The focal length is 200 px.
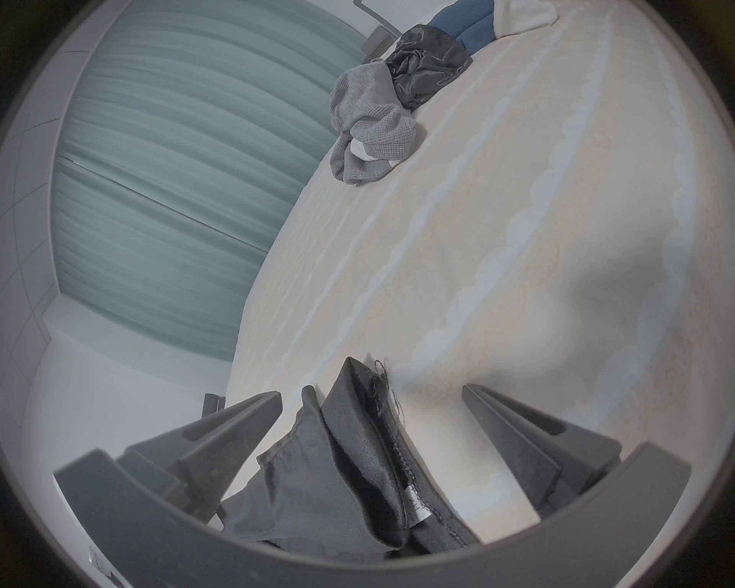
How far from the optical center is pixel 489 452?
6.4 cm

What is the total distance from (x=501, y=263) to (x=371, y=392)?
4.31 inches

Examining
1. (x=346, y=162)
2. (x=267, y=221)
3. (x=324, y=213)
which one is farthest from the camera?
(x=267, y=221)

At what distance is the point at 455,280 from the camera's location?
112 millimetres

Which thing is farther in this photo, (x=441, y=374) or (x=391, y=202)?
(x=391, y=202)

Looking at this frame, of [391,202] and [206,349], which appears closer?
[391,202]

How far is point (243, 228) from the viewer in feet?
4.21

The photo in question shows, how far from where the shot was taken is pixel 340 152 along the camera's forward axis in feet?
1.05

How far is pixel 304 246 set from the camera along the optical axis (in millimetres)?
416

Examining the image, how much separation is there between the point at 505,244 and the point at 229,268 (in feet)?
6.04

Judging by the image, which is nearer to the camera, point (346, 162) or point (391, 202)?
point (391, 202)

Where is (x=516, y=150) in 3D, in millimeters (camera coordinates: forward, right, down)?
(99, 105, -101)

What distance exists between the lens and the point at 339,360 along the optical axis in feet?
0.57

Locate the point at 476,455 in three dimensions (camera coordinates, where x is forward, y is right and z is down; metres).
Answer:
(0.068, 0.050, 0.073)

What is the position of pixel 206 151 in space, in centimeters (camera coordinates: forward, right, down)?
(87.4, -102.8, -91.4)

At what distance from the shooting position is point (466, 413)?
80 mm

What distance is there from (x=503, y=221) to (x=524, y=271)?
3.4 centimetres

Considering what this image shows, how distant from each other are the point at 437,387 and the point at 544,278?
77 millimetres

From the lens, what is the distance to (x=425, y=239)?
0.14m

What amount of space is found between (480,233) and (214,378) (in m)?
2.75

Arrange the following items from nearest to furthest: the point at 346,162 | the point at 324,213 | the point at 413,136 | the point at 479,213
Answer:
the point at 479,213
the point at 413,136
the point at 346,162
the point at 324,213

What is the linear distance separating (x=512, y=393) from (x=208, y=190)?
1.68 metres

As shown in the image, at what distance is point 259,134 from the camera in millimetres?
942
